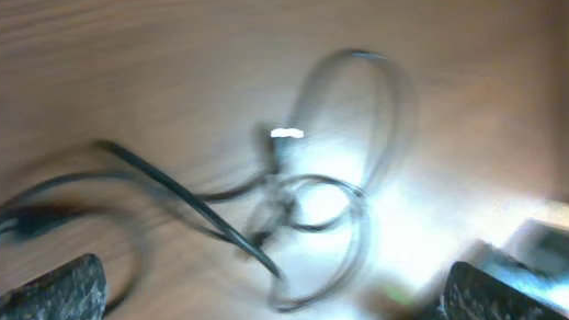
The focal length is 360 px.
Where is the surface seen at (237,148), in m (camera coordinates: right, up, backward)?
(-0.043, 0.011, -0.327)

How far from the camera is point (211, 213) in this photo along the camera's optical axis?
325 mm

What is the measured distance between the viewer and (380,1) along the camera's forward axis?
38.7cm

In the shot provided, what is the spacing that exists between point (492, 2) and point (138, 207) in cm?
53.6

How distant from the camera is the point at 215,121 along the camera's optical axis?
31.1 cm

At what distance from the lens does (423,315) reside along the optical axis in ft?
1.789

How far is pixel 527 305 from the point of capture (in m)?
0.071

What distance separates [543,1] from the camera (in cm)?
57.4

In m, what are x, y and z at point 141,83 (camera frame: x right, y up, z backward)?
(-0.110, 0.059, -0.273)

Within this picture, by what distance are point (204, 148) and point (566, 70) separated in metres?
0.713

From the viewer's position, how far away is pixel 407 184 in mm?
468

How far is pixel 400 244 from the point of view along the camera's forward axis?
1.587ft

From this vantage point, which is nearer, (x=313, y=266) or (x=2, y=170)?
(x=2, y=170)

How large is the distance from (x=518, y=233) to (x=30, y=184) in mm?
763

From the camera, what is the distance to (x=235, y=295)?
356 mm

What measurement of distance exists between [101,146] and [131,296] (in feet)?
0.426

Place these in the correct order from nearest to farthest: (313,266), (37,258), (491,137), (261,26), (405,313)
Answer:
1. (37,258)
2. (261,26)
3. (313,266)
4. (405,313)
5. (491,137)

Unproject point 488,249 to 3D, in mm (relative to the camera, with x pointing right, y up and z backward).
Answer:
(354, -155, -620)

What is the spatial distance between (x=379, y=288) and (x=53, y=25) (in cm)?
45.5

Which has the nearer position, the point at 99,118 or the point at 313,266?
the point at 99,118

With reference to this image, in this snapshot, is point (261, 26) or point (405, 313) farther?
point (405, 313)

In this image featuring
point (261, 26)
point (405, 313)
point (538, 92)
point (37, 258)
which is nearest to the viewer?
point (37, 258)

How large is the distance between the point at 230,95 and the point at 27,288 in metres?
0.257
